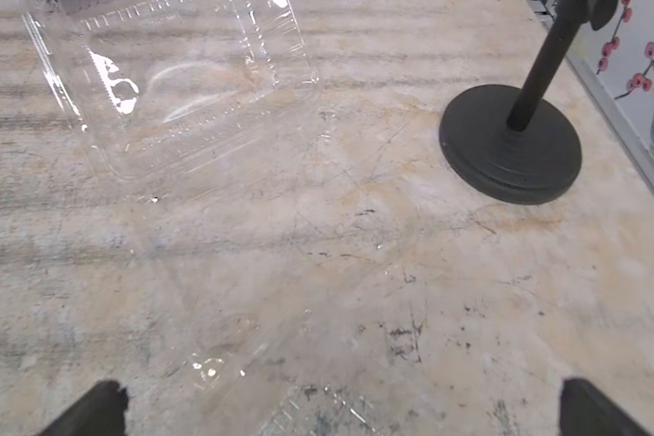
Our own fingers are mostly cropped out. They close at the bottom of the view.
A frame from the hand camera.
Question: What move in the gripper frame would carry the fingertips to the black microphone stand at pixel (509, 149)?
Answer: right 133 millimetres / down 64 millimetres / forward 261 millimetres

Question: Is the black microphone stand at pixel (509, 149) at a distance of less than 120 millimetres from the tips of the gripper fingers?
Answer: nope

